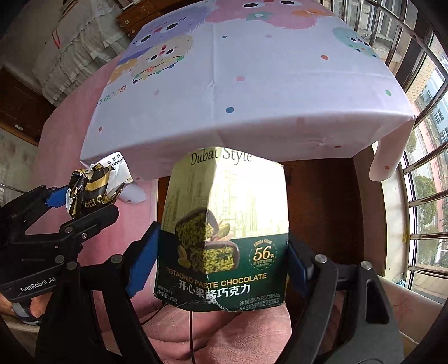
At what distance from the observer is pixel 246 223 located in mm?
87

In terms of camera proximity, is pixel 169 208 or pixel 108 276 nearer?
pixel 108 276

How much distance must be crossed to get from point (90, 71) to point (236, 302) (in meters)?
2.232

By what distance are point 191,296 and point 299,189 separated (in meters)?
0.896

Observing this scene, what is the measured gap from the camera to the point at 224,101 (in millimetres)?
237

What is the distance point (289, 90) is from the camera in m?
0.217

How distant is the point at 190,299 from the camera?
7.3 centimetres

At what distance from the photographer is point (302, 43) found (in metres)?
0.254

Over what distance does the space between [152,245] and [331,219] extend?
0.934 metres

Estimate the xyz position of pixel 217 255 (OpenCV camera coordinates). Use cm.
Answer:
(-0.1, 3.8, 7.7)

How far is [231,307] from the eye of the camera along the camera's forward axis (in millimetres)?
72

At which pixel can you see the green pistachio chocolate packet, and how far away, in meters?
[224,196], 0.086 meters

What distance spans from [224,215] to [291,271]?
0.053m

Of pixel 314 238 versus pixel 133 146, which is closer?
pixel 133 146

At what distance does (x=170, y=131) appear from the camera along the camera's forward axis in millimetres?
242

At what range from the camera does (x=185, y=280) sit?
0.078 meters

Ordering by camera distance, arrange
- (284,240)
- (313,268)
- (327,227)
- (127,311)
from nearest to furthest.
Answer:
(127,311) → (313,268) → (284,240) → (327,227)

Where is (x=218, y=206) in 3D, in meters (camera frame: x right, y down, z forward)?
(-0.001, 0.014, 0.083)
